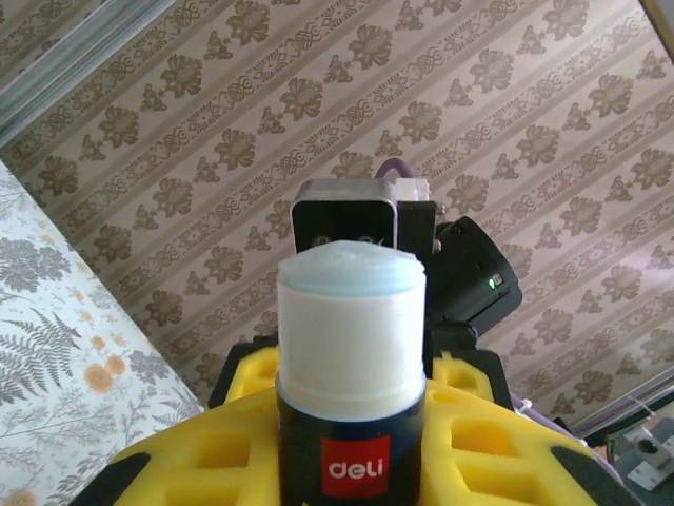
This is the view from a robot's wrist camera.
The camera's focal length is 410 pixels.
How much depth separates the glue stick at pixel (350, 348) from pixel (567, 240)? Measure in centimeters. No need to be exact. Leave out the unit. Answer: 64
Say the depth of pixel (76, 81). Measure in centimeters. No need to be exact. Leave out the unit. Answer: 66
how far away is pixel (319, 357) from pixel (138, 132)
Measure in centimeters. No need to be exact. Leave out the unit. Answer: 73
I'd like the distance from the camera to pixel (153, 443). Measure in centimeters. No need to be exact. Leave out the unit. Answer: 7
